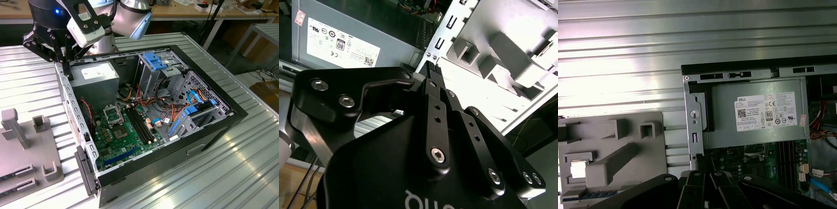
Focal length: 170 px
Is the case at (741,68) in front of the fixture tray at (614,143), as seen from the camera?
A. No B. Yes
B

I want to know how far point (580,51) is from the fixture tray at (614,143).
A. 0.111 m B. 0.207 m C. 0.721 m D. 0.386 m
B

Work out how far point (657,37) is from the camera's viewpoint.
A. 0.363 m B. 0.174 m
A

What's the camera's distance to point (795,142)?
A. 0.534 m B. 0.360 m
B

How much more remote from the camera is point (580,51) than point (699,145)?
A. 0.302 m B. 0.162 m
B

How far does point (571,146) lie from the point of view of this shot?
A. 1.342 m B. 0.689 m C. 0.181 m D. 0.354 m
D

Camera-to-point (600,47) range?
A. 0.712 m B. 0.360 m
B

